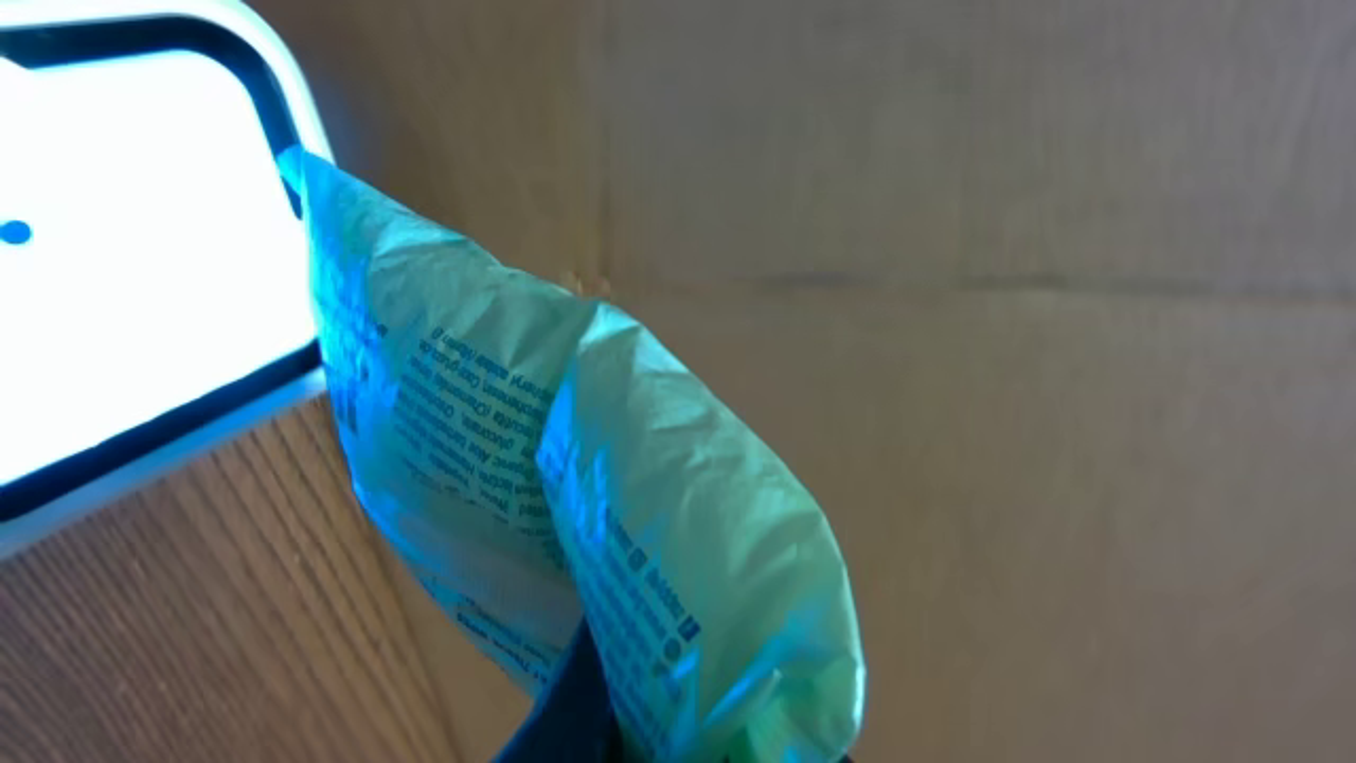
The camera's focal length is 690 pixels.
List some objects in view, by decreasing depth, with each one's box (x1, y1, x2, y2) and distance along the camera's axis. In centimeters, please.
- brown cardboard sheet: [256, 0, 1356, 763]; 18.6 cm
- white tablet: [0, 0, 328, 555]; 12.7 cm

